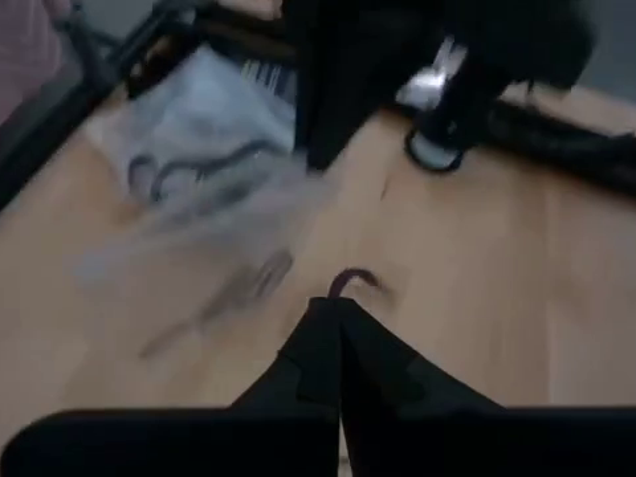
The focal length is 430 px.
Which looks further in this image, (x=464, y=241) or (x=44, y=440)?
(x=464, y=241)

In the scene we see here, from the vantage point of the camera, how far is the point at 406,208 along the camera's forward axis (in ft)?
1.406

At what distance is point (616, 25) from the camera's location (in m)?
2.431

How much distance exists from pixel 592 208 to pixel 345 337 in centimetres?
49.8

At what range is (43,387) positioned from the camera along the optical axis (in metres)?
0.278

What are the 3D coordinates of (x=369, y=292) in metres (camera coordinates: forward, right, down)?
(0.369, 0.043, 0.046)

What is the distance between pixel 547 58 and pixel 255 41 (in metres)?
0.412

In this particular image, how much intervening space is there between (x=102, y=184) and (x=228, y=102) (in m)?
0.141

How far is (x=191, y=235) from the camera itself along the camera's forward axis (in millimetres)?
364

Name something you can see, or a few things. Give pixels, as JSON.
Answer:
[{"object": "thin dark strand", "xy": [350, 273]}]

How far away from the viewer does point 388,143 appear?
1.561 ft

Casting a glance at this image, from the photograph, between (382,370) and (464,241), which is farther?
(464,241)

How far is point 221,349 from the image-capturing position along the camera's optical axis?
31.7 cm

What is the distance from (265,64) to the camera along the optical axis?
47.5 centimetres

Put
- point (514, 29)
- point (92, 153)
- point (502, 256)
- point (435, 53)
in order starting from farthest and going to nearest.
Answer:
point (502, 256) > point (92, 153) > point (435, 53) > point (514, 29)

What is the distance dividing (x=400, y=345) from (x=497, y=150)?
1.575 feet

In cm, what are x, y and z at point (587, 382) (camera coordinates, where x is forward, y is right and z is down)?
(36.3, 22.4, 12.0)

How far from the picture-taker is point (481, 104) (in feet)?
1.477
